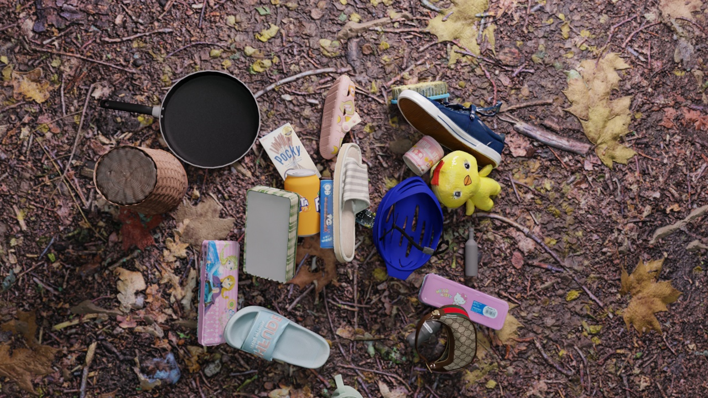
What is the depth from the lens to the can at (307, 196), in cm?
114.1
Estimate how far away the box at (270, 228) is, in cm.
111.5
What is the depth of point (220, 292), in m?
1.111
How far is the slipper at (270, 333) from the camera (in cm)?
113.2
